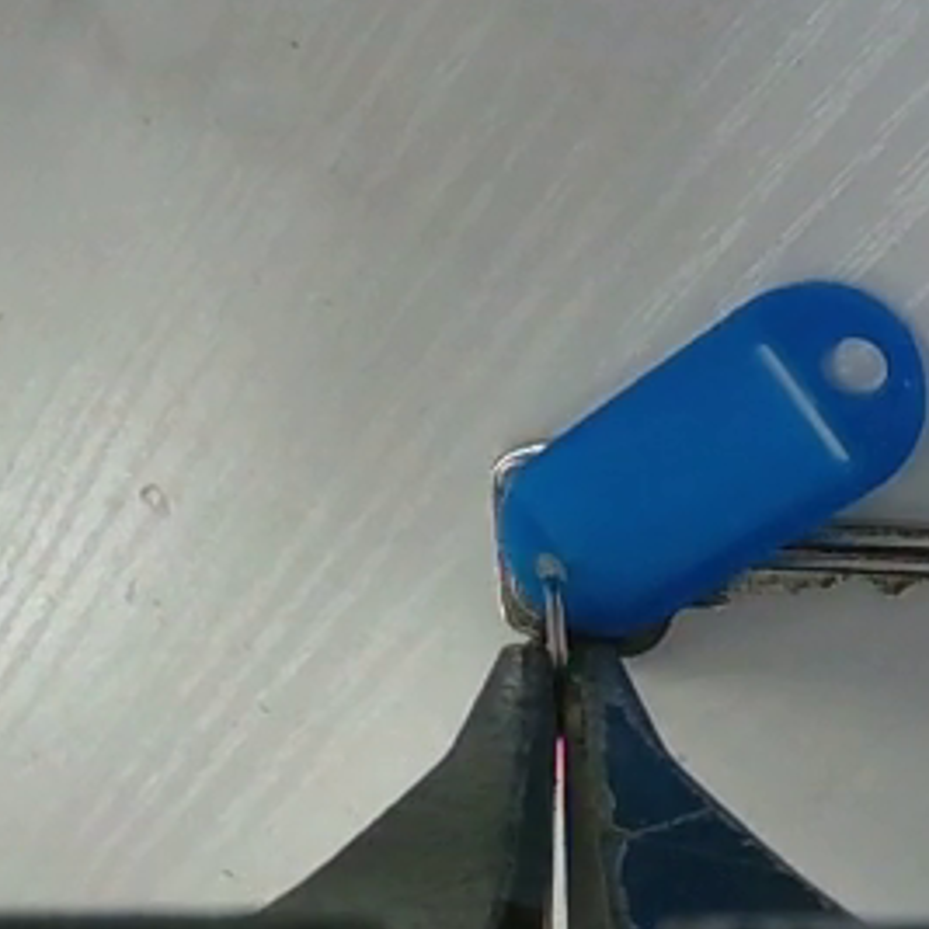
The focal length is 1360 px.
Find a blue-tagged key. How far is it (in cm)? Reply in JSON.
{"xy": [784, 415], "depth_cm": 13.0}
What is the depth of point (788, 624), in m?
0.14
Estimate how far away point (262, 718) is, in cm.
17.4
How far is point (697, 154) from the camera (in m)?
0.12
